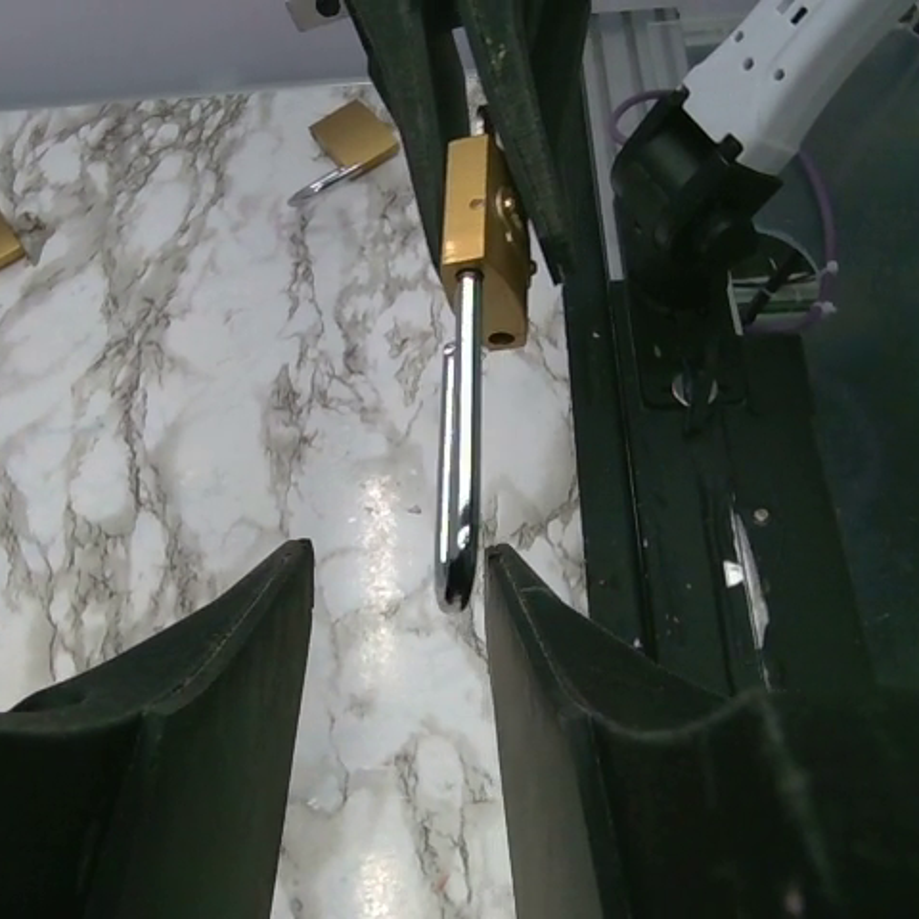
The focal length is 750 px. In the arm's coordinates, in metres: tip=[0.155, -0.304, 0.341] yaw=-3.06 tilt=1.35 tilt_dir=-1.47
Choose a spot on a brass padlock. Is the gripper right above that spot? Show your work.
Brass padlock: pixel (489, 230)
Where the gripper would land: (472, 753)
Offset right in the image ≈ 0.021 m
Offset up in the image ≈ 0.039 m
Image right, in the arm's axes = (cos(yaw), sin(yaw)) = (cos(-3.06), sin(-3.06)) = (-0.997, -0.082)
Image up, in the arm's axes = (-sin(yaw), cos(yaw)) = (0.082, -0.997)
Move = offset right · image right + offset up · image up = 0.021 · (-0.997, -0.082) + 0.039 · (0.082, -0.997) = (-0.018, -0.041) m
Target = tip + move = (0.155, -0.304) + (-0.018, -0.041) = (0.137, -0.345) m
Distance to move = √((-0.018)² + (-0.041)²) = 0.045 m
Lined up (within 0.02 m)? 0.045 ≥ 0.02, so no
